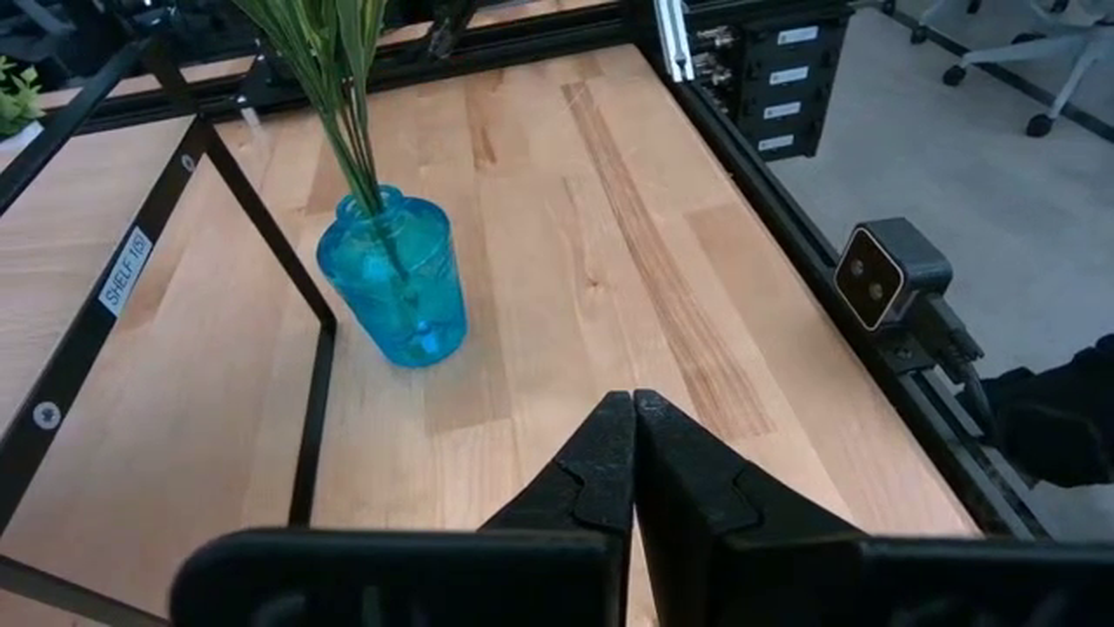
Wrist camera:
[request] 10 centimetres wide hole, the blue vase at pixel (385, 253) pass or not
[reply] Yes
